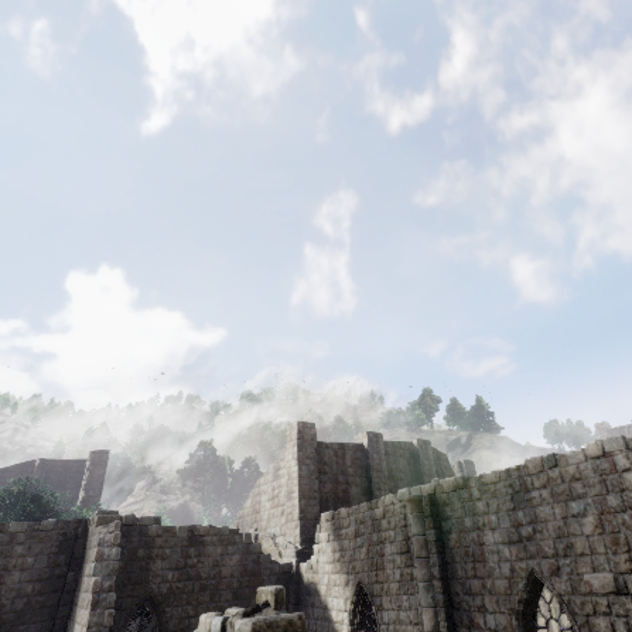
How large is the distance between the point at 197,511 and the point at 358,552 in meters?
70.6

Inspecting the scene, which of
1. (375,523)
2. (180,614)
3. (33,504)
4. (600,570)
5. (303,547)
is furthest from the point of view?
(33,504)

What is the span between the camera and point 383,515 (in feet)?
61.5

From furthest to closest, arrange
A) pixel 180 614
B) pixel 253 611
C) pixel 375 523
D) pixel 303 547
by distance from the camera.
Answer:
1. pixel 303 547
2. pixel 180 614
3. pixel 375 523
4. pixel 253 611

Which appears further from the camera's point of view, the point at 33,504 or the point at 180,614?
the point at 33,504

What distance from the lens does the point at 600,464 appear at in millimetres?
11770

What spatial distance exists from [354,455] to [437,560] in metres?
12.8

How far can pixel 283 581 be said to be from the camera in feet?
75.9

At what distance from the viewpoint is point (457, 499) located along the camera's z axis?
619 inches

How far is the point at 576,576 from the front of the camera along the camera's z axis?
38.9 feet

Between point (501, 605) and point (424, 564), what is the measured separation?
2.78 m

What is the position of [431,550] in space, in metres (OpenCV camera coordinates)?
(4.04, 7.83, 15.83)

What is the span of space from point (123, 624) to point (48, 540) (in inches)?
171

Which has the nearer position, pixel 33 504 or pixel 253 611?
pixel 253 611

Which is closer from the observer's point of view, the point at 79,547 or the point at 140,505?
the point at 79,547

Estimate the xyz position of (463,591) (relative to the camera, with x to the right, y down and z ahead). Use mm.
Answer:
(4766, 8627, 14882)

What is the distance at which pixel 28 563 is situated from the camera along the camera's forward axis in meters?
19.0

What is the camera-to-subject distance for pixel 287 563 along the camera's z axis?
2346cm

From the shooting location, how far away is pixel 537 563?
12836 millimetres

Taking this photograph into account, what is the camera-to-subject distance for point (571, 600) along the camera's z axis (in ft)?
38.9

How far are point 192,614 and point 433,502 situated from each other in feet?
38.7

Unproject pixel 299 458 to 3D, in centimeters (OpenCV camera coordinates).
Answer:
(-70, 771, 2589)

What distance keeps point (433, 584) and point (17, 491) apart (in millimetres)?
27010
